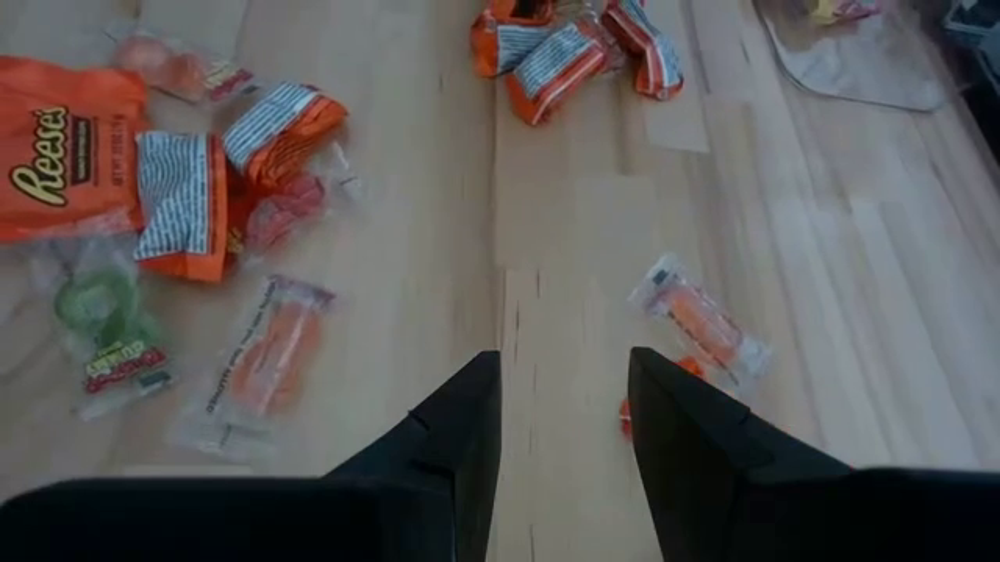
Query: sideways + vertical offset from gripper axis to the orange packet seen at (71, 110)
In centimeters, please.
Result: 19.1 centimeters to the left, 5.0 centimeters up
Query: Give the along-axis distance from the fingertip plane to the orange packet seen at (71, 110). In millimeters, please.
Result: 125 millimeters
